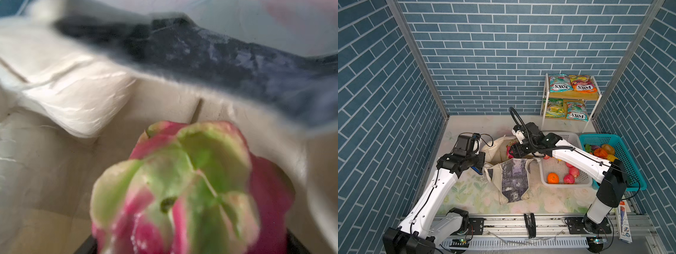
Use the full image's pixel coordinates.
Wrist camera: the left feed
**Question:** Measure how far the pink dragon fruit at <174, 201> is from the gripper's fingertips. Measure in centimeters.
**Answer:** Approx. 4.3 cm.

